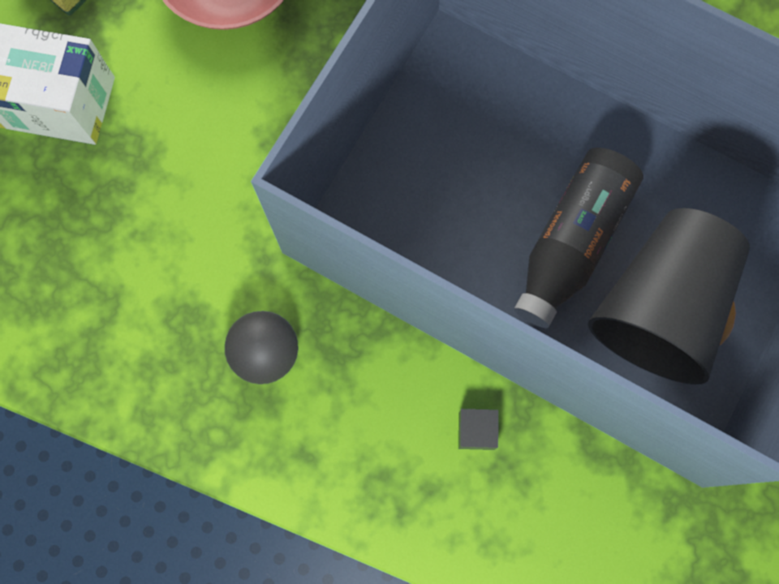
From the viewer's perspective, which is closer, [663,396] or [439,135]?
[663,396]

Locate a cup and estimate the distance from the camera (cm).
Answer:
(675, 297), 61.4 cm

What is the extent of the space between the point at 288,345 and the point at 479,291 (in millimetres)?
163

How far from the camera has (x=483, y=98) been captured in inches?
31.40

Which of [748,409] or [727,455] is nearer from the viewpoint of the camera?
[727,455]

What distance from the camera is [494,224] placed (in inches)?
30.38

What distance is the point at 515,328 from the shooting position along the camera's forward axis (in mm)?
586

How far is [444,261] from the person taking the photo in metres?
0.765

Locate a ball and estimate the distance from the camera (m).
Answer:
(261, 347), 0.696 m

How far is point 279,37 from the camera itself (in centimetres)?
81.5

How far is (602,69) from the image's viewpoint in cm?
76.5

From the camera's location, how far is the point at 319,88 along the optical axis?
0.620 metres

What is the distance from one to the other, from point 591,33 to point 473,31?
123mm

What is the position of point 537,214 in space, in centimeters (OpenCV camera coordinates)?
(12.2, -6.4, 77.3)

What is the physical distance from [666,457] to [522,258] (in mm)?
192

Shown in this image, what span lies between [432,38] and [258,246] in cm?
23.6

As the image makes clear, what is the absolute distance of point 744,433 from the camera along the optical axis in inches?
26.70

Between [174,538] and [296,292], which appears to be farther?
[174,538]

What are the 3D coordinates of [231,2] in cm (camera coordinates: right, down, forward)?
(-13.8, -25.3, 81.9)
